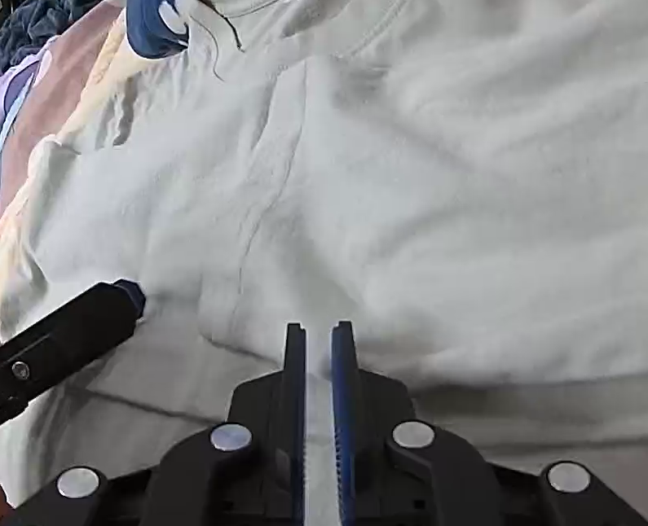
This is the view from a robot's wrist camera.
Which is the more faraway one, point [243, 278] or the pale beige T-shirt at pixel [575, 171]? point [243, 278]
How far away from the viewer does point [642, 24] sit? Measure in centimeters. 10.9cm
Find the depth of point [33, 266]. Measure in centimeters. 27.8cm
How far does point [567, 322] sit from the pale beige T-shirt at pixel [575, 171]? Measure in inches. 1.5in
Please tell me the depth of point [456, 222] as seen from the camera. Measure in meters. 0.125m
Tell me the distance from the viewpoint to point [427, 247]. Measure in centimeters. 12.7cm
